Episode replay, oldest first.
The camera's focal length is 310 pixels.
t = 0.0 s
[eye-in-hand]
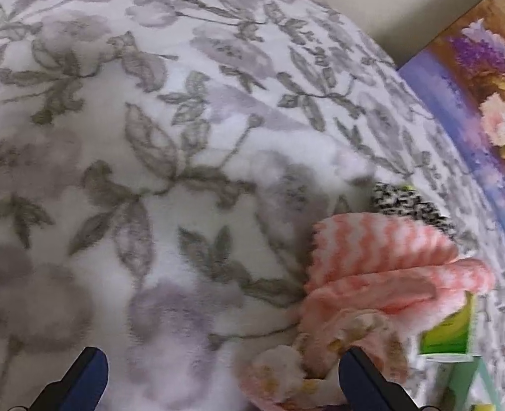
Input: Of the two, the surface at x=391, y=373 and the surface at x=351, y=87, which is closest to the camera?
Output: The surface at x=391, y=373 is the nearer one.
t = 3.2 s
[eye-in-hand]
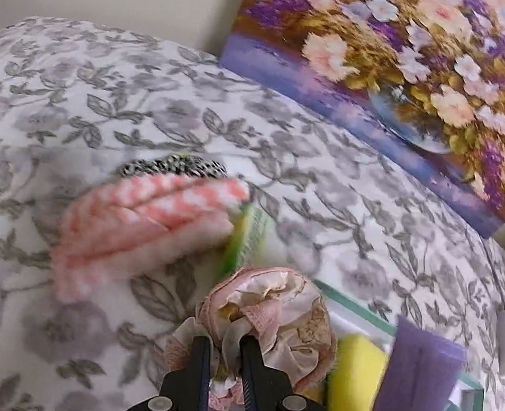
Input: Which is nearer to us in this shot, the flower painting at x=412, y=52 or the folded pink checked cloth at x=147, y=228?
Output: It looks like the folded pink checked cloth is nearer.
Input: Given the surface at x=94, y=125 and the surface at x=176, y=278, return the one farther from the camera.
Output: The surface at x=94, y=125 is further.
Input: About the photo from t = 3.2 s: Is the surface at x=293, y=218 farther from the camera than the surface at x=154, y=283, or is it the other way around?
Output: I'd go with the surface at x=293, y=218.
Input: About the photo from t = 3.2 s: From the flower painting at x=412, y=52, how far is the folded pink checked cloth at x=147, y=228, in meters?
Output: About 0.426 m.
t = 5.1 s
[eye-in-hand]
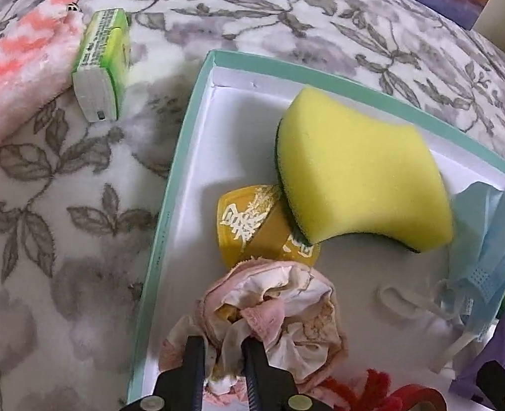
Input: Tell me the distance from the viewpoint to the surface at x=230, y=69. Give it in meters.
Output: 0.175 m from the camera.
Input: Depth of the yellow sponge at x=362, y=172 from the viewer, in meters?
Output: 0.129 m, roughly.
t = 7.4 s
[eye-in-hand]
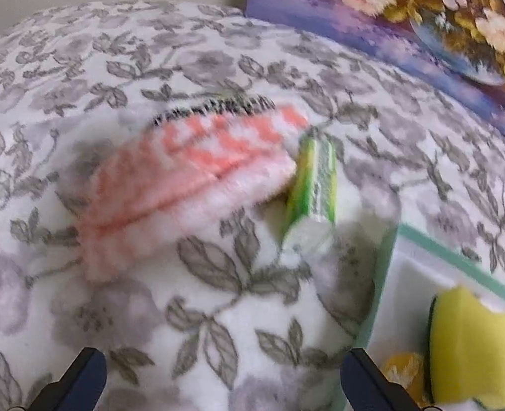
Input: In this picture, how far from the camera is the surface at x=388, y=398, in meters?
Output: I'd say 0.071 m.
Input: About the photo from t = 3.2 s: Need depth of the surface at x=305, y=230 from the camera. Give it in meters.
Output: It's 0.318 m away.
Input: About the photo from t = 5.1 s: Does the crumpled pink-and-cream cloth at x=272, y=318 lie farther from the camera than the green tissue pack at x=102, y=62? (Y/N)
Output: N
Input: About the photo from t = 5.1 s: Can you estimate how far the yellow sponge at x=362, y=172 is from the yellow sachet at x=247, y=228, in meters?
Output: About 0.057 m.
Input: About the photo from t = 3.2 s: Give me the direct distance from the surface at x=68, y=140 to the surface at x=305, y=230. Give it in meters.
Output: roughly 0.276 m
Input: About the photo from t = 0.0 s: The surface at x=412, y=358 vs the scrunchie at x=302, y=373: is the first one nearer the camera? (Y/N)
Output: N
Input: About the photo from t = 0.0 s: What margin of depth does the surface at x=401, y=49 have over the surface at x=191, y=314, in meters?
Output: It's 0.280 m deeper.
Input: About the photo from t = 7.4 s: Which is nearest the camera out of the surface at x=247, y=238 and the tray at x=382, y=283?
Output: Closer: the tray at x=382, y=283
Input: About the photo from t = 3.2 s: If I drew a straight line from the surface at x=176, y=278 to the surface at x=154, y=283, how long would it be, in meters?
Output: I get 0.019 m.
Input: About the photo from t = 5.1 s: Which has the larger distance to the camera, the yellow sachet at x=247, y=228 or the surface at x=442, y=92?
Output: The surface at x=442, y=92, by depth.
